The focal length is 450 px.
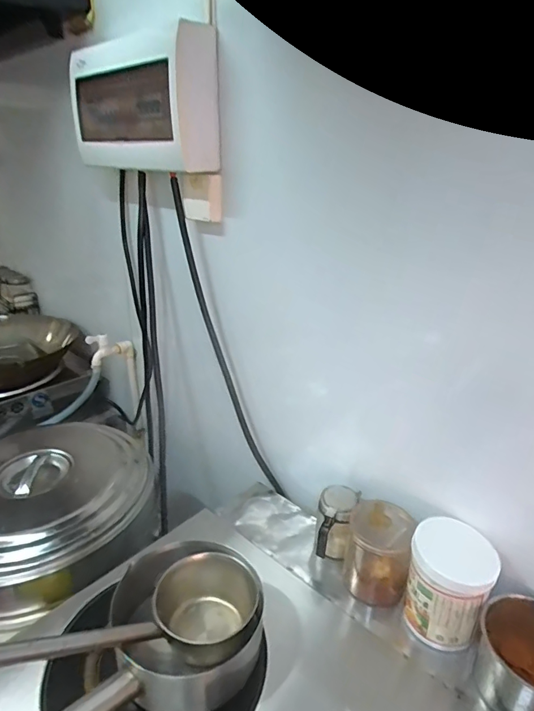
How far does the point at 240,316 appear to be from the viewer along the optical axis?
0.95 meters

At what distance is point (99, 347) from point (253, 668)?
0.81 meters

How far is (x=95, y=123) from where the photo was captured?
0.81 m

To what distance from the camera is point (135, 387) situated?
126.5 centimetres

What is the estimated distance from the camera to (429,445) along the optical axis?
1.07 metres

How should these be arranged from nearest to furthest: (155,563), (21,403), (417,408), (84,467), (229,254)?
(155,563), (229,254), (84,467), (417,408), (21,403)

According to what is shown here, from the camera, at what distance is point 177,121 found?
68.4 cm

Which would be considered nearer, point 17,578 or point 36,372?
point 17,578

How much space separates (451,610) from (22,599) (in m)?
0.68

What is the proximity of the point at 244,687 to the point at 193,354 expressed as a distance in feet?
2.36

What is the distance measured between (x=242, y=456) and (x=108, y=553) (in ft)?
1.62

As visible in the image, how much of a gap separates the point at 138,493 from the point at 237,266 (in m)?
0.49

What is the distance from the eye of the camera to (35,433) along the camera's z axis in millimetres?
1091

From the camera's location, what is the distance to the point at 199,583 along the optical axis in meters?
0.69

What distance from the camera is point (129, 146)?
0.83 m

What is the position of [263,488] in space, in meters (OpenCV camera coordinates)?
(-0.008, 0.286, 0.960)

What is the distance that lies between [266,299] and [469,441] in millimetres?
570

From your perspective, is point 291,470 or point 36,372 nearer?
point 291,470

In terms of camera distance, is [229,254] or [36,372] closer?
[229,254]

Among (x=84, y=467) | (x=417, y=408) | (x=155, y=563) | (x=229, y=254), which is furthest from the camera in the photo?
(x=417, y=408)

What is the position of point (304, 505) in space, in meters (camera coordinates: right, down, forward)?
(0.086, 0.349, 1.035)

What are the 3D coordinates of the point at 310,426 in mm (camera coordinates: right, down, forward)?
(103, 170, 1058)

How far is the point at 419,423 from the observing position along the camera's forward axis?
1069mm
